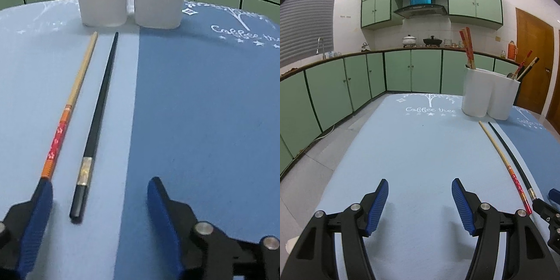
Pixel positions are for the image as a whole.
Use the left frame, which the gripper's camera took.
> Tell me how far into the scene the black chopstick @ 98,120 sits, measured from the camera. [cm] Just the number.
16.9
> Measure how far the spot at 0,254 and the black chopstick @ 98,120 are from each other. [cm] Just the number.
12.1
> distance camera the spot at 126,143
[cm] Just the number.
15.9
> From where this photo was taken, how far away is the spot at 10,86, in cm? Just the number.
20.2
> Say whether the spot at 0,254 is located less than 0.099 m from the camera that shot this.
yes
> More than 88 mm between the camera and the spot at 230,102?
yes
